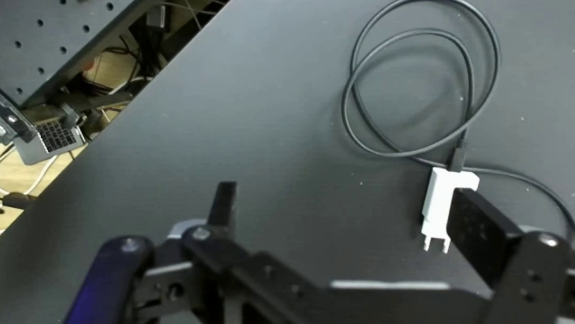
Distance from camera: which is greater, pixel 489,220 or pixel 70,167?

pixel 70,167

Distance from camera: which is greater, pixel 201,283 or the perforated metal plate at pixel 6,12?

the perforated metal plate at pixel 6,12

Tell me the distance from the viewpoint to the charger at pixel 438,195.

~38.1 centimeters

the camera and pixel 421,254 more than 18 centimeters apart? Reply YES or NO.

YES

